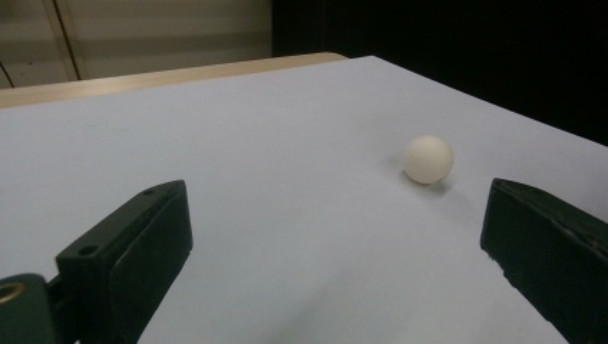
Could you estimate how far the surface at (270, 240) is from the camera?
approximately 195 millimetres
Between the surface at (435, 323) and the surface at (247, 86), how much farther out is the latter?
approximately 215 millimetres
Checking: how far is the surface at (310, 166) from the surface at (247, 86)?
approximately 170 millimetres
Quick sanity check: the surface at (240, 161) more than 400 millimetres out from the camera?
no
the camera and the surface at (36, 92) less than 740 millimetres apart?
yes
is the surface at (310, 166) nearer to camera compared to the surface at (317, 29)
yes
